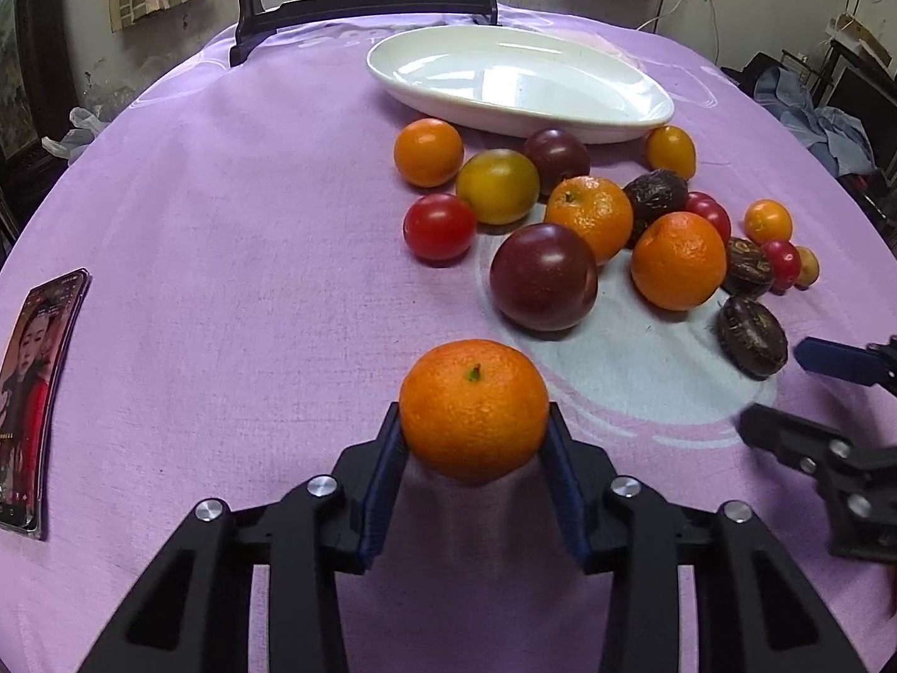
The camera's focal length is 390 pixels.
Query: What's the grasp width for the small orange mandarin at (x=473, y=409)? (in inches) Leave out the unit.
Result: 1.7
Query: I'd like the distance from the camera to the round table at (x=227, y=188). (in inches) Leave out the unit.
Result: 7.5
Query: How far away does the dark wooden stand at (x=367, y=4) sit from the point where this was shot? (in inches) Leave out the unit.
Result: 15.3
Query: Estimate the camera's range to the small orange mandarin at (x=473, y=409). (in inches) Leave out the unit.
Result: 3.8
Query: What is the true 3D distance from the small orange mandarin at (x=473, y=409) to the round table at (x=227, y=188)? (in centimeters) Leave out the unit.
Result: 20.3
